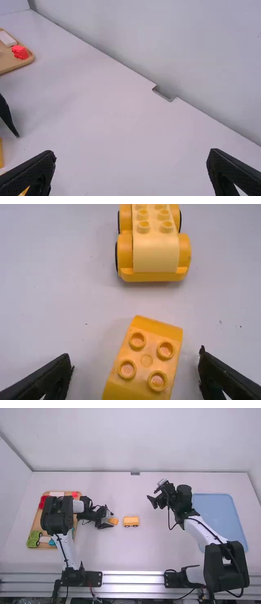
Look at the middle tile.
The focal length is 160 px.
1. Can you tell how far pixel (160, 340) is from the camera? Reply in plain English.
The depth of pixel (160, 340) is 3.5 inches.
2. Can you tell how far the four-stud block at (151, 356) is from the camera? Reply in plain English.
The depth of the four-stud block at (151, 356) is 3.3 inches.
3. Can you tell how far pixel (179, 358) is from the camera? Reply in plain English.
The depth of pixel (179, 358) is 4.1 inches.
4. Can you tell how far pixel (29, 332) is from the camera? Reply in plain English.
The depth of pixel (29, 332) is 4.5 inches.
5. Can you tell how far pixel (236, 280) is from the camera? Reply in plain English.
The depth of pixel (236, 280) is 5.5 inches.
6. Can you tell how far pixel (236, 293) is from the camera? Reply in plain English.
The depth of pixel (236, 293) is 5.2 inches.
